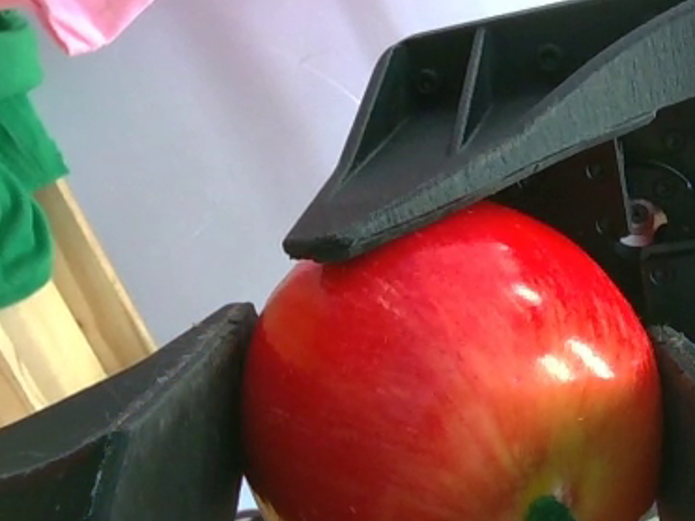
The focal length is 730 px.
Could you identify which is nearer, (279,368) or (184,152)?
(279,368)

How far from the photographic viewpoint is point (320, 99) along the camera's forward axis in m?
0.78

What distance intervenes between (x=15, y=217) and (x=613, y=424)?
59.4 cm

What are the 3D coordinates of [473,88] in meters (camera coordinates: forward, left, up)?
(0.147, -0.026, 0.035)

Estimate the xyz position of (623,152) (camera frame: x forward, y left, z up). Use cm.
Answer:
(17.8, -7.0, 2.8)

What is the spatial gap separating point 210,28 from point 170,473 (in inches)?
28.49

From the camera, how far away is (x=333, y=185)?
0.13 meters

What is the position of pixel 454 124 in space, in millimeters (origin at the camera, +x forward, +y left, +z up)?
(148, -22, 28)

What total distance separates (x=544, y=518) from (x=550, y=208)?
9.8 cm

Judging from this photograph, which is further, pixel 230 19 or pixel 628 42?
pixel 230 19

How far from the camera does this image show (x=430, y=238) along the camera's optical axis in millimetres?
116

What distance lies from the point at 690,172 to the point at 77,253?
60.8 centimetres

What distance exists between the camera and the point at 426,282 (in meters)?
0.11

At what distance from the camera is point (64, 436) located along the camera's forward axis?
0.09 metres

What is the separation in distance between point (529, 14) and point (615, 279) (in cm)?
7.6

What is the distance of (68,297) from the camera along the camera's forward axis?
2.284ft

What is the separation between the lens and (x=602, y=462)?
10.6 centimetres

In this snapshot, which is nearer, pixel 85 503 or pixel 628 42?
pixel 85 503

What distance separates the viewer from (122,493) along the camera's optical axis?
0.09 meters

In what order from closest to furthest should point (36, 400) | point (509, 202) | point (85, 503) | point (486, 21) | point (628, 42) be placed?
point (85, 503) < point (628, 42) < point (486, 21) < point (509, 202) < point (36, 400)

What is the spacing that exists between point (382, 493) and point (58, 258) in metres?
0.64

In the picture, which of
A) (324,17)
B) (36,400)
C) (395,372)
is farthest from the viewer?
(324,17)

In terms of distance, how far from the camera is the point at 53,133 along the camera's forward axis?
779 mm
